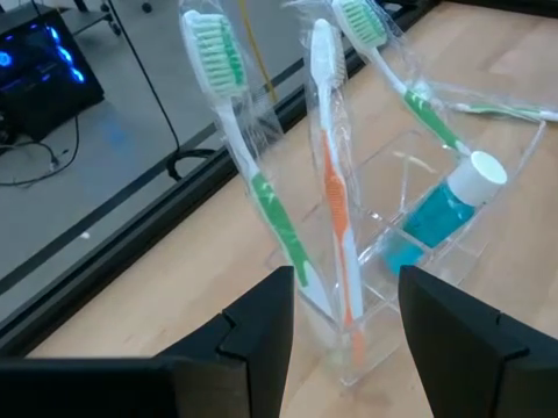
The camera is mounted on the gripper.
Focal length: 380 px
Tell me the distance from the viewpoint to the spot at pixel <112, 207>. Tell me briefly.
The spot at pixel <112, 207> appears at a camera distance of 62.5 inches.
Depth of the spot at pixel <5, 225> from the viewer? Tell me briefly.
The spot at pixel <5, 225> has a depth from the camera of 64.3 inches.
distance camera the spot at pixel <14, 159>
Tell me briefly.
Seen from the camera, the spot at pixel <14, 159> lies at a depth of 76.4 inches.
How far away from the viewer does the spot at pixel <234, 207> sit? Tell me briefly.
The distance between the lens and the spot at pixel <234, 207> is 12.5 inches.
